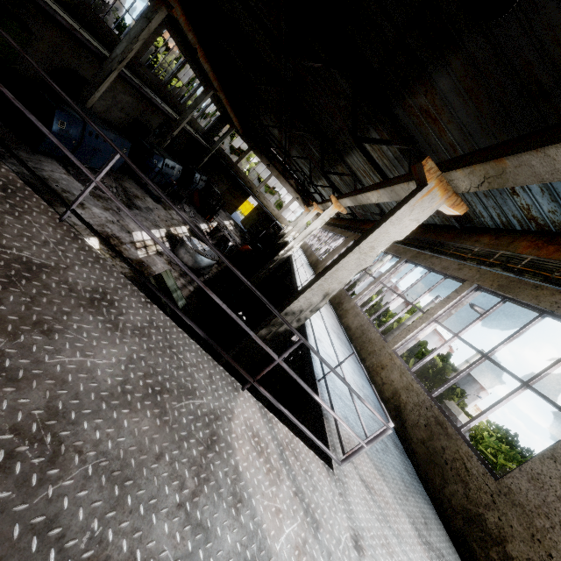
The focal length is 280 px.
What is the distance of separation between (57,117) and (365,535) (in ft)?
47.2

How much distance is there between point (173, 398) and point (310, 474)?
1325mm

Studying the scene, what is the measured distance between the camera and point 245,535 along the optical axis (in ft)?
4.59

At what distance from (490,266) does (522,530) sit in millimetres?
5423

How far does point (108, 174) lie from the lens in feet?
43.2

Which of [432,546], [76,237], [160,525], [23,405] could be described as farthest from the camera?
[432,546]

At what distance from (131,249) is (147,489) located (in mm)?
11239

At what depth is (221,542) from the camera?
128cm

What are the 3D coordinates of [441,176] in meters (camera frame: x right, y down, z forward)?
(2.89, -1.86, 5.04)

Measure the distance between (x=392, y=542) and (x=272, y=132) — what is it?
30.1 metres

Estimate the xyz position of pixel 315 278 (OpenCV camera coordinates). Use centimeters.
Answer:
(72, -5, 582)

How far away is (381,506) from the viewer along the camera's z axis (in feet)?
9.11

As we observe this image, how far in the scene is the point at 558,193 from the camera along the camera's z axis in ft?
18.2

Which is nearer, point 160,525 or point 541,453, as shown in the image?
point 160,525

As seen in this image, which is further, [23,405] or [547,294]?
[547,294]

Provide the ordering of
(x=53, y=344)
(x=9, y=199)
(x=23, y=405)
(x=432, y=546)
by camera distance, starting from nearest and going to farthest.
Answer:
(x=23, y=405) → (x=53, y=344) → (x=9, y=199) → (x=432, y=546)

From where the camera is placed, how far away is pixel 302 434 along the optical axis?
7.34 metres

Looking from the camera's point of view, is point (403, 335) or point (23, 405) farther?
point (403, 335)

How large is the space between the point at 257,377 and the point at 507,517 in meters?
3.78

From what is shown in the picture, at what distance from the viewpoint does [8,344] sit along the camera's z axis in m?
1.17

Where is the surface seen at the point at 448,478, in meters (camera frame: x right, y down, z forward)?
(2.49, 2.94, 4.17)

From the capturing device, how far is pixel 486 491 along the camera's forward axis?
3.73 metres

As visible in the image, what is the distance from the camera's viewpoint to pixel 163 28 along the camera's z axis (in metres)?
17.8
